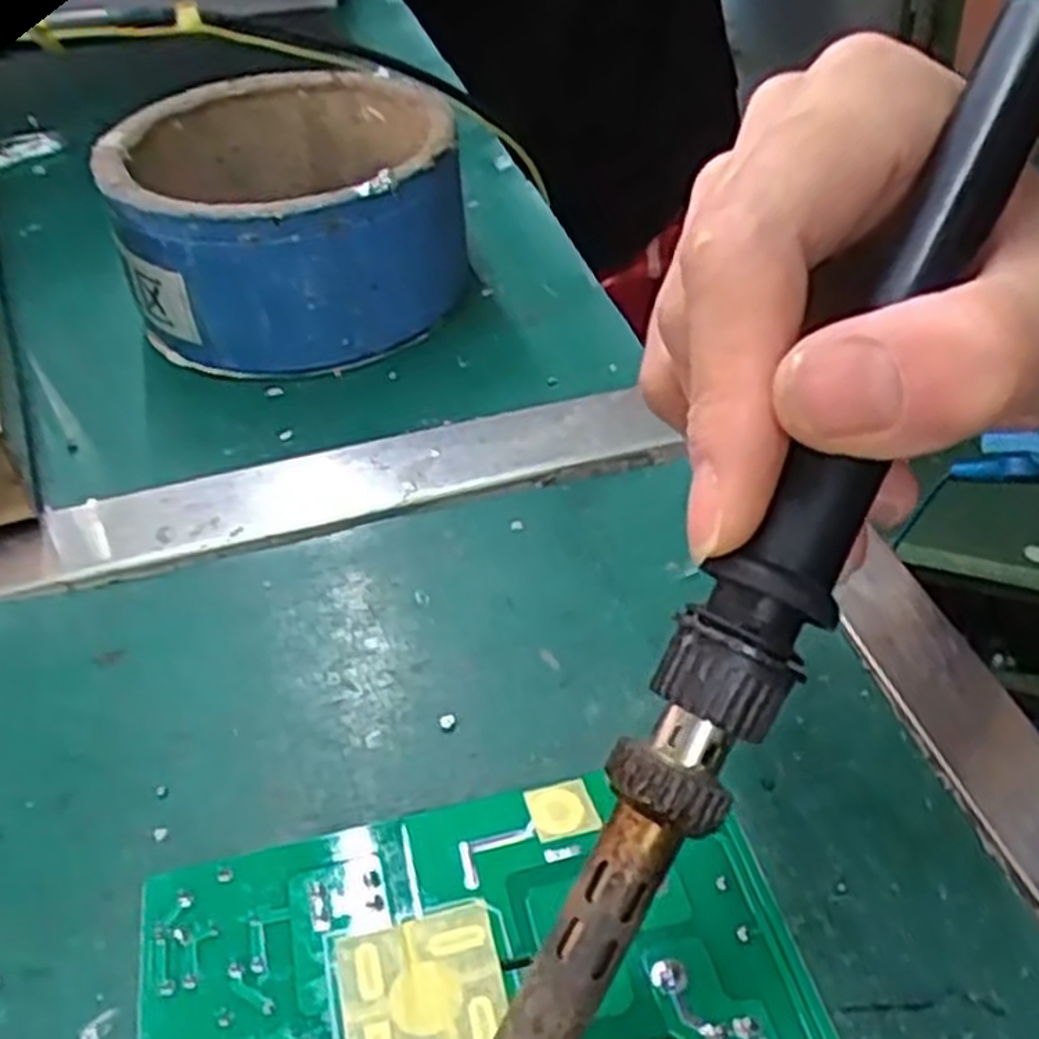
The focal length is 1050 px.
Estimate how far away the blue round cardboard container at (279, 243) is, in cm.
37.4
